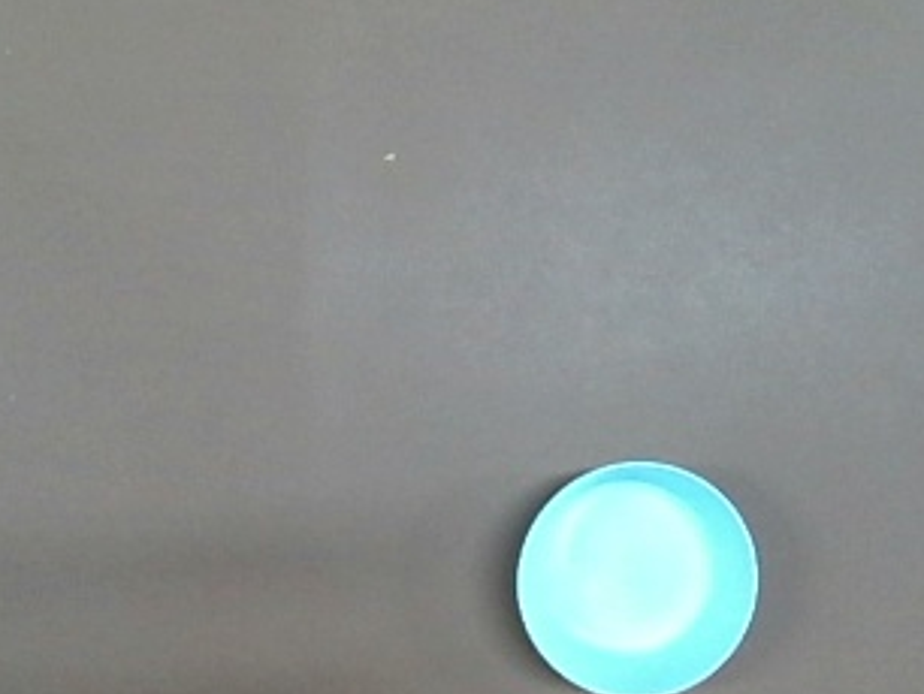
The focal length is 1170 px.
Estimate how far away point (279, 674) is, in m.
0.626
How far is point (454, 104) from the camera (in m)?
0.594
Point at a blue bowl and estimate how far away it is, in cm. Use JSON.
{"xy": [638, 583], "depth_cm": 61.3}
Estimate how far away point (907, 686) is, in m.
0.628
